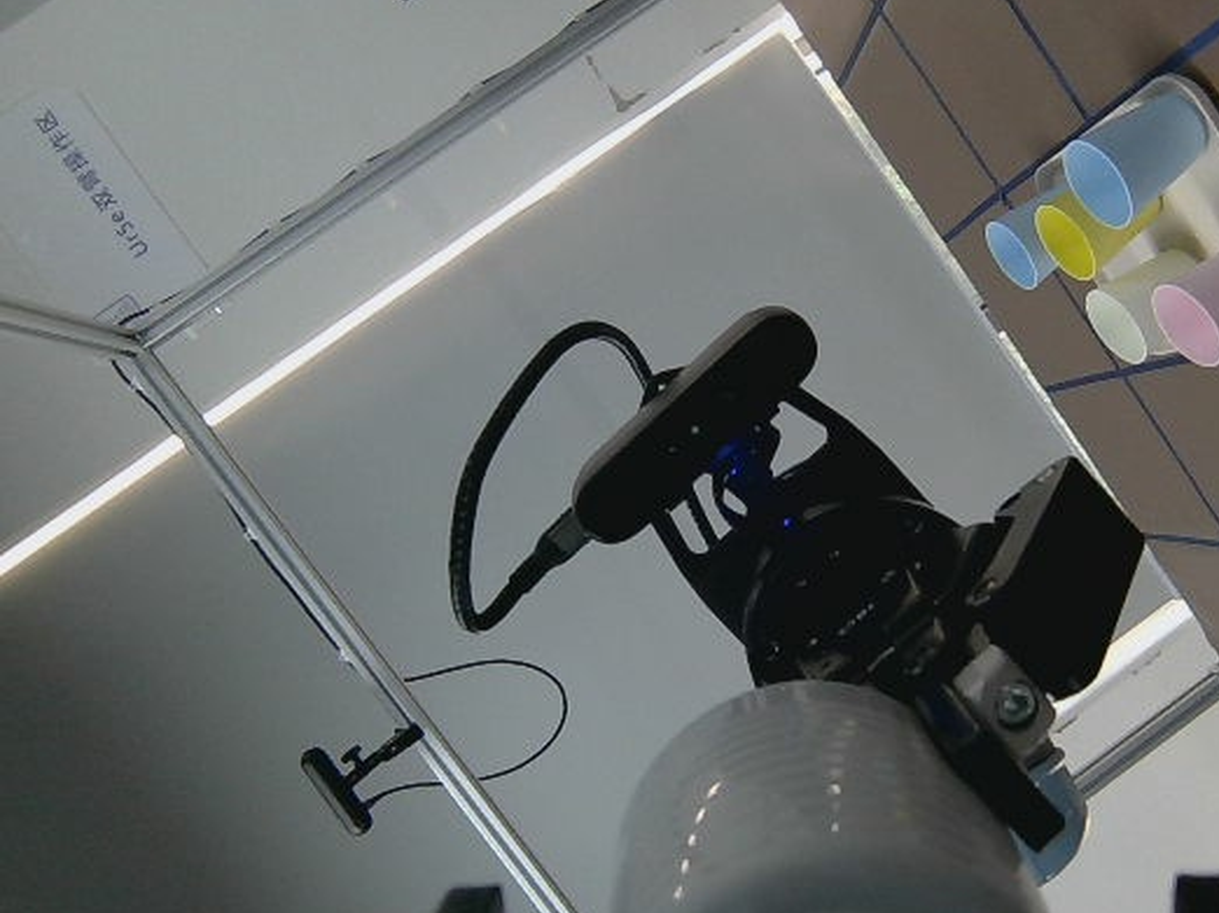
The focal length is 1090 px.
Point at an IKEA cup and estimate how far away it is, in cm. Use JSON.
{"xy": [1070, 234], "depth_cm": 91.9}
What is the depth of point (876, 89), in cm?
126.5
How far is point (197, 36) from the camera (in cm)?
229.3
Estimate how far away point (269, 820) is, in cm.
228.9
